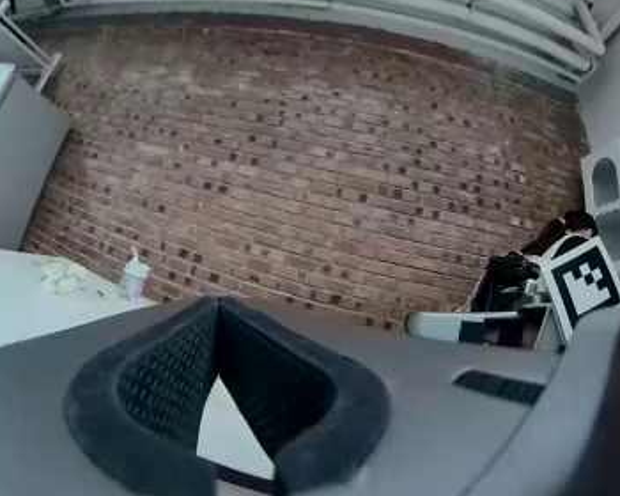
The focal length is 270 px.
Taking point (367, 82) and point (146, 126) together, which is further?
point (367, 82)

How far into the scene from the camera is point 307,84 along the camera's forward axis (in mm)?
1305

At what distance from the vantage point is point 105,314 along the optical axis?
0.679 metres

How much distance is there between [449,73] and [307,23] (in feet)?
3.074

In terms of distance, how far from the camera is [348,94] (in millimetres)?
1331

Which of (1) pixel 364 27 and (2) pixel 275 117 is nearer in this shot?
(2) pixel 275 117

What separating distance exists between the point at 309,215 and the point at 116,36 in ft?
6.149

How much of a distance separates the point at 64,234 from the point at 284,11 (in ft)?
6.508

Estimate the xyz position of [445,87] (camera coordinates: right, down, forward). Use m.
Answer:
(0.862, -0.861, 1.421)

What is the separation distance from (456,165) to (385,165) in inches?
15.95

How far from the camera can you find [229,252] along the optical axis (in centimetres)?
121.3

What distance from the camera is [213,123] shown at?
48.28 inches

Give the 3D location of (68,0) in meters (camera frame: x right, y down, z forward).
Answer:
(-1.764, -1.861, 0.891)

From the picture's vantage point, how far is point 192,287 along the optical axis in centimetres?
118.2

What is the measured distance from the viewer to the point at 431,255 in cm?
133.9

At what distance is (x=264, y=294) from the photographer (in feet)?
4.025

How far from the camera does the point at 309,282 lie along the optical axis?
1.257m

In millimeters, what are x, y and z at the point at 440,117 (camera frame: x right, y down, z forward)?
(760, -658, 1396)

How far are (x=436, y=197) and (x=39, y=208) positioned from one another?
2.218 metres

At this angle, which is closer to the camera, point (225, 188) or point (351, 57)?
point (225, 188)

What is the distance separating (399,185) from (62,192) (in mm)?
1851
